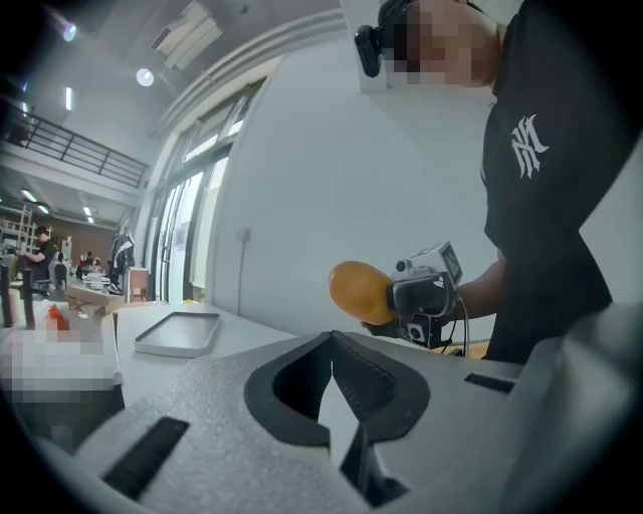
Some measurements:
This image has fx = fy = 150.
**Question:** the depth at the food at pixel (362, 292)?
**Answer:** The camera is separated from the food at pixel (362, 292) by 0.150 m.

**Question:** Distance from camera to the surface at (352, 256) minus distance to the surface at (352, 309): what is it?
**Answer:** Taking the surface at (352, 309) as the reference, the surface at (352, 256) is farther away by 0.546 m.

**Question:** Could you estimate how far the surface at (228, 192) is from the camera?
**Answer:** Measured from the camera, the surface at (228, 192) is 0.995 m away.

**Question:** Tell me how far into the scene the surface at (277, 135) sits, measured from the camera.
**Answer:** Along the camera's viewing axis, the surface at (277, 135) is 0.928 m out.

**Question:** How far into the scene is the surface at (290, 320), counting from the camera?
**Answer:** The estimated depth of the surface at (290, 320) from the camera is 0.752 m.

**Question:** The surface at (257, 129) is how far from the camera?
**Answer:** By my estimate, the surface at (257, 129) is 1.011 m from the camera.

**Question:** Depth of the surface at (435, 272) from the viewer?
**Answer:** The distance between the lens and the surface at (435, 272) is 0.187 m.

